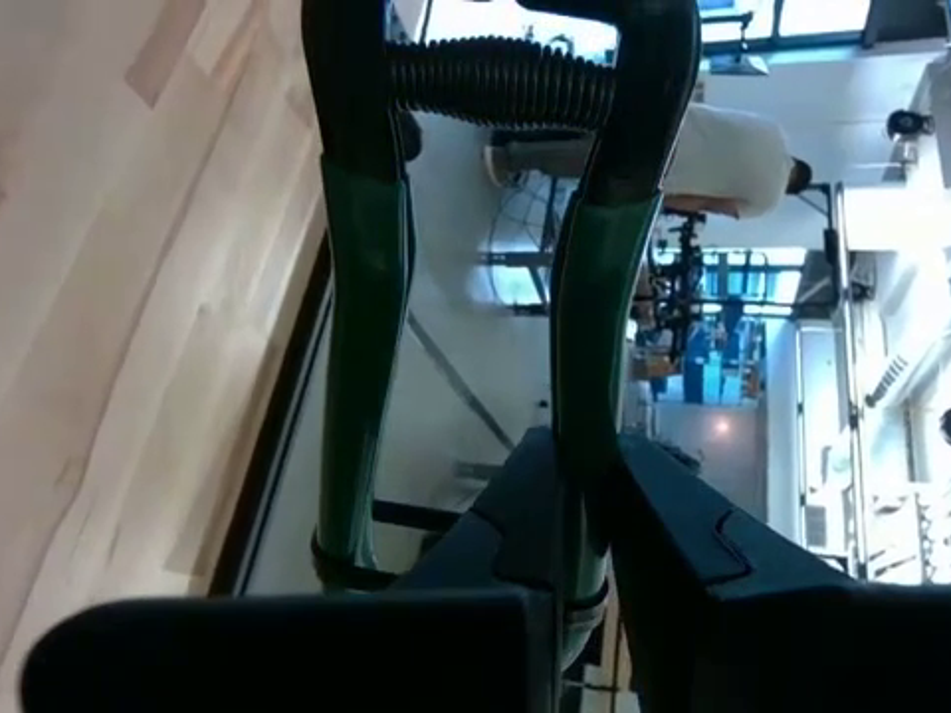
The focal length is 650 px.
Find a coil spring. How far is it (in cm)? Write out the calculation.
Location: (504, 82)
Endpoints: (392, 80), (612, 85)
Size in pixels = √((612 − 392)² + (85 − 80)²) = 220 px
Physical size ≈ 2.7 cm
Distance from the camera = focal length × physical size ÷ size in pixels = 650 × 2.7 ÷ 220 = 8.0 cm
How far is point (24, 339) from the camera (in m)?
0.316
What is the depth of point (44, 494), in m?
0.328
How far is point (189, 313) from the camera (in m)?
0.416
